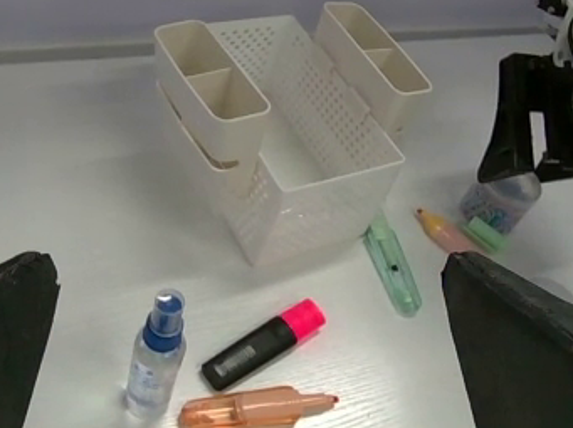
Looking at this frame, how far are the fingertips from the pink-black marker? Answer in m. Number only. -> 0.348
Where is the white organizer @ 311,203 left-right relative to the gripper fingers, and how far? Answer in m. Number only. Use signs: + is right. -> 0.036
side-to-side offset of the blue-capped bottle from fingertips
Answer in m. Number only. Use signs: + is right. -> -0.060
